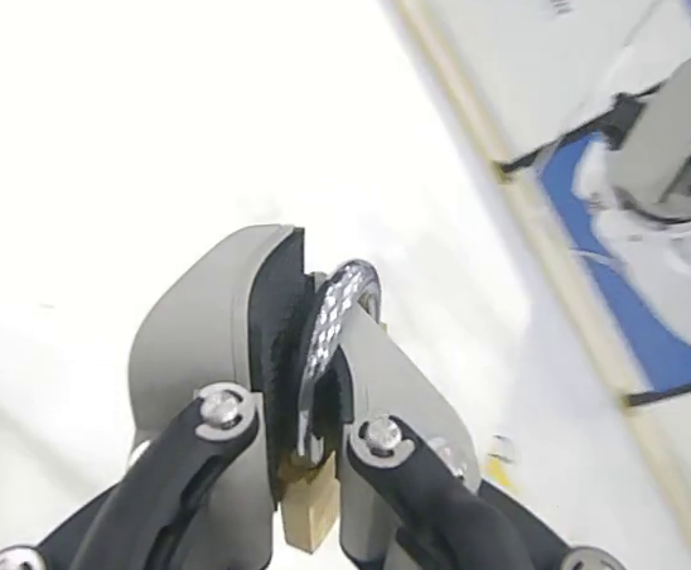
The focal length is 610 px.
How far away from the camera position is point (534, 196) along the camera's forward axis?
11.602ft

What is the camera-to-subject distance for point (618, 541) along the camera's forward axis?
2816 millimetres

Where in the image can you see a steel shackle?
(339, 300)

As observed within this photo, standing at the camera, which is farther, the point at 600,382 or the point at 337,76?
the point at 600,382

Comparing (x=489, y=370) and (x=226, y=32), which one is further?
(x=489, y=370)

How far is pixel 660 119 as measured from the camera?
25.3 centimetres

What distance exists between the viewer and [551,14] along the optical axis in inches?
122.33

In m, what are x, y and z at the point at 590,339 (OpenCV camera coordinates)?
(1.487, 0.332, 3.713)

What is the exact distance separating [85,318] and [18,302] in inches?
1.12

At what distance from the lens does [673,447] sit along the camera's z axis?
389.9 cm

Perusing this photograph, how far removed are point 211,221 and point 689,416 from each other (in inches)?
163.87

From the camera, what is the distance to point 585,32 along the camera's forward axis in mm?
3069

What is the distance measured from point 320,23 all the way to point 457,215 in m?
0.25

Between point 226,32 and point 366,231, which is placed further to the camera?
point 366,231

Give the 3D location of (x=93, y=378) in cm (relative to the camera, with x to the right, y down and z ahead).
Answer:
(-10.3, 3.8, 24.0)

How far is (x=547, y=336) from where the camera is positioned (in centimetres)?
315.0

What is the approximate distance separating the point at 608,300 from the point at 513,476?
1.74 metres

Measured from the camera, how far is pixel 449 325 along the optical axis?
1.792 ft
